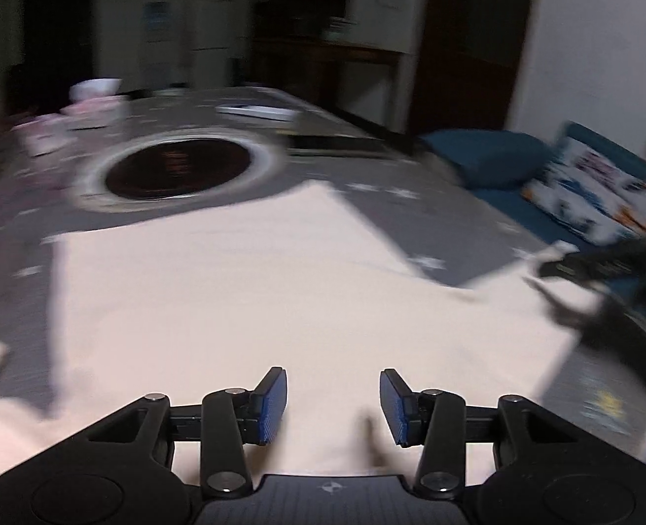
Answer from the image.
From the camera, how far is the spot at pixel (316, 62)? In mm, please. 2016mm from the camera.
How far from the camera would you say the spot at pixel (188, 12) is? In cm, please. That's 339.4cm.
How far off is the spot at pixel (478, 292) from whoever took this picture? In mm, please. It's roughly 289mm from the lens.
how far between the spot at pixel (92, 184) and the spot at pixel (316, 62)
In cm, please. Just about 196.5cm.
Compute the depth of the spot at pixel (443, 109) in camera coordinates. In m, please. Estimated at 2.224m.
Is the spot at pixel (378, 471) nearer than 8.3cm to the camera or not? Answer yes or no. no
